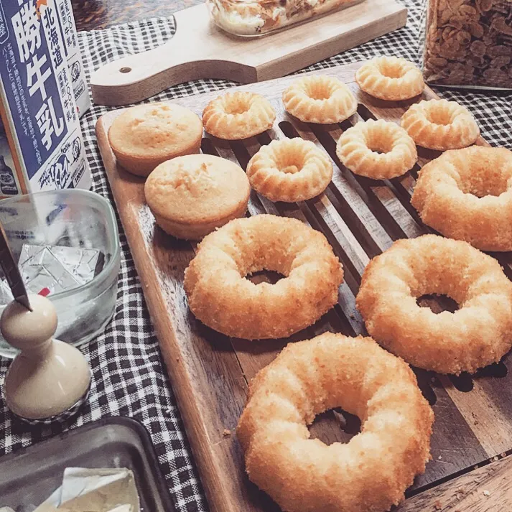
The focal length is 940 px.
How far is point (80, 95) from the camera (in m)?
0.62
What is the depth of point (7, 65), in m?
0.44
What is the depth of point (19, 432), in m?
0.44
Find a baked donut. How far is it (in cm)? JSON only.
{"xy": [262, 299], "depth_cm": 45.6}
